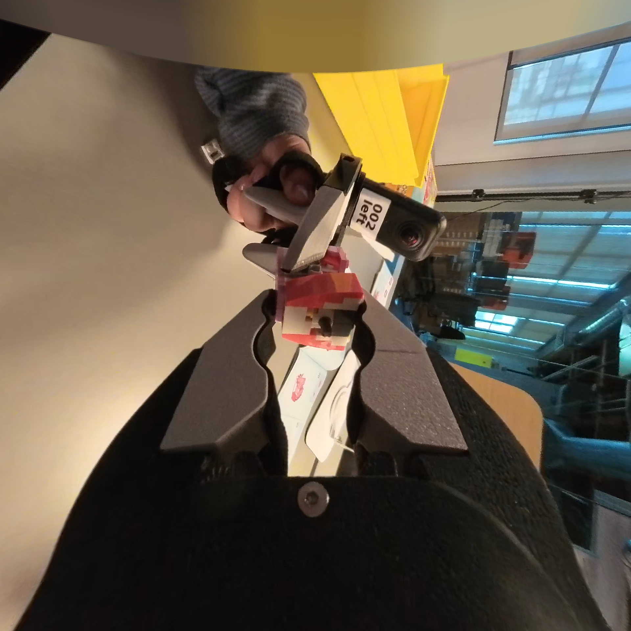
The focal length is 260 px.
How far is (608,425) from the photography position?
3803 mm

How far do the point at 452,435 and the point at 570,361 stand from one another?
6896 mm

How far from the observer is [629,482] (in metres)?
3.079

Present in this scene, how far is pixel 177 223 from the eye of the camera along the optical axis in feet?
0.720

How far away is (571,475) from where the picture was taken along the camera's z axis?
4.142 meters

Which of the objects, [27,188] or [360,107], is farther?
[360,107]

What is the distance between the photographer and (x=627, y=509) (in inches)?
98.01

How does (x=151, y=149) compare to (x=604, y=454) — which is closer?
(x=151, y=149)

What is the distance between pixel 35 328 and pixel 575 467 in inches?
241.65

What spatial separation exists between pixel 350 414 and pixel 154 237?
0.205 m

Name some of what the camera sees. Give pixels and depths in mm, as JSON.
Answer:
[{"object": "small white brick", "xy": [211, 151], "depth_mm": 229}, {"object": "printed booklet", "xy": [307, 385], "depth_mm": 462}, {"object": "model", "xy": [324, 290], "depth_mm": 113}]

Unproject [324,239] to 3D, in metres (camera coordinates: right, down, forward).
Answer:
(0.005, -0.040, 0.138)

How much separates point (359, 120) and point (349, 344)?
404mm

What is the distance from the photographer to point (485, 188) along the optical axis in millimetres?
3031

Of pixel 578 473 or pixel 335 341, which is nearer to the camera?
pixel 335 341

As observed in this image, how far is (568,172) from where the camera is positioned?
2.727 meters

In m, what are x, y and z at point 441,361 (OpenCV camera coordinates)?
(0.042, 0.015, 0.088)

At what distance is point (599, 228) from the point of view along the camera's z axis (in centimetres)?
352.0
